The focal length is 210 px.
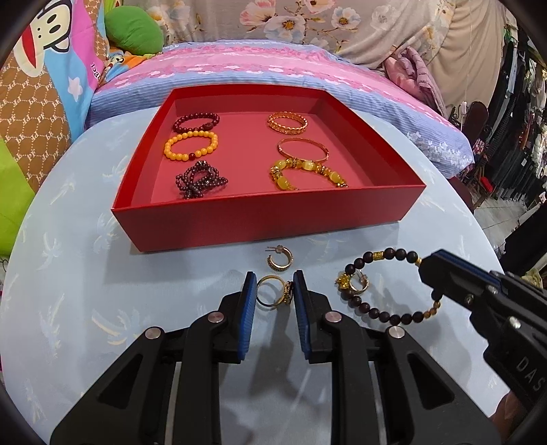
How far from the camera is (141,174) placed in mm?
142

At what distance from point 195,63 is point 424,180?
0.592 metres

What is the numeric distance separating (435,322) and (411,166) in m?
0.235

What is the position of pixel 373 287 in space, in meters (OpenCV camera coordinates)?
(0.076, 0.049, 0.143)

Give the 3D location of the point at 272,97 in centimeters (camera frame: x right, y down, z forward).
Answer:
(-0.1, -19.1, 28.2)

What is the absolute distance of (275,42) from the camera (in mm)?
793

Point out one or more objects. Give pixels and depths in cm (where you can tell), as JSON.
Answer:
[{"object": "gold hoop earring", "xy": [280, 263]}, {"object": "gold ring", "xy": [270, 293]}, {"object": "pale blue table", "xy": [85, 291]}, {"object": "red tray", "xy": [260, 216], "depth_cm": 12.9}]

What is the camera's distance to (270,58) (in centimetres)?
53.6

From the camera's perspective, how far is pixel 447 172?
0.500 meters

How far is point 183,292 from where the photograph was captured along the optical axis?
0.406 feet

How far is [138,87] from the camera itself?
29.8 cm

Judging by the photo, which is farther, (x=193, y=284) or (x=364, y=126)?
(x=364, y=126)

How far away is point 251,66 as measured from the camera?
0.412 meters

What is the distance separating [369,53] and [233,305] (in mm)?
1353

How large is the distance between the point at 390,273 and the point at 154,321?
7.07 inches

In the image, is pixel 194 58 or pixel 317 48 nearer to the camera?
pixel 194 58

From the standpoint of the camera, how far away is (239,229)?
136 mm

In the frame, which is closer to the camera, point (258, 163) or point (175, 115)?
point (258, 163)
